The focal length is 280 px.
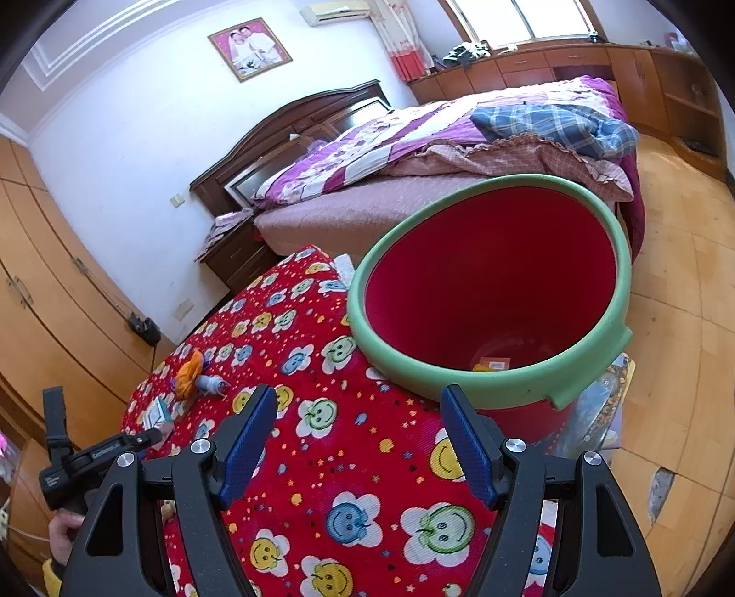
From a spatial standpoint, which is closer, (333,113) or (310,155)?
(310,155)

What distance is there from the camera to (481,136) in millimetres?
575

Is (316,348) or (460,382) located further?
(316,348)

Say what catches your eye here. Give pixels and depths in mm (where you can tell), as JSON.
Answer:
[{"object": "orange bag", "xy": [189, 370], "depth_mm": 311}, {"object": "floor", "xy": [680, 285]}, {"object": "little trash", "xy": [492, 365]}]

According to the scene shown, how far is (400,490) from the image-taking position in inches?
5.18

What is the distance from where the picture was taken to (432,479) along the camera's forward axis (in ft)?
0.420

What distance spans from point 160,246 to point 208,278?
0.470 metres

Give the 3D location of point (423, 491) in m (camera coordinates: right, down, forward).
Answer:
(0.033, 0.092, 0.125)

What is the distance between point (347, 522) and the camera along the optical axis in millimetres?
132

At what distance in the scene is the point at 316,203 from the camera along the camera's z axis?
3.867 feet

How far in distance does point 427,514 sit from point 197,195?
89.56 inches

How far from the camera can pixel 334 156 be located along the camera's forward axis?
1.660 meters

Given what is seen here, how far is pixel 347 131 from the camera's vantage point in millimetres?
2030

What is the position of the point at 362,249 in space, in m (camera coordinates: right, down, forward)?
(0.004, -0.214, 0.918)

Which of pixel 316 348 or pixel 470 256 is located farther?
pixel 470 256

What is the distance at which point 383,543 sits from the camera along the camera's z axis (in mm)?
113

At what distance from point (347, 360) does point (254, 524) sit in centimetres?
15.2

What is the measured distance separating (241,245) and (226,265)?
0.166 meters
